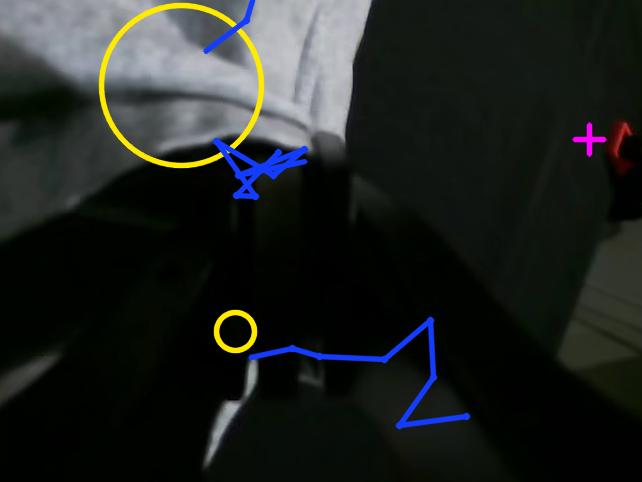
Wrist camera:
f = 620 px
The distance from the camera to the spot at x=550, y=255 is 46.9 centimeters.
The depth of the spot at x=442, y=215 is 32.8 centimeters.
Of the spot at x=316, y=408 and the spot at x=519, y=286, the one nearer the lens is the spot at x=316, y=408.
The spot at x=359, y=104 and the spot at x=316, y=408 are 13.7 centimeters apart.
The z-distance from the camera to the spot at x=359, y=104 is 24.8 centimeters.
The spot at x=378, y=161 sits 26.9 centimeters from the camera.
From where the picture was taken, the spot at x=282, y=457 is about 27.5 centimeters away.
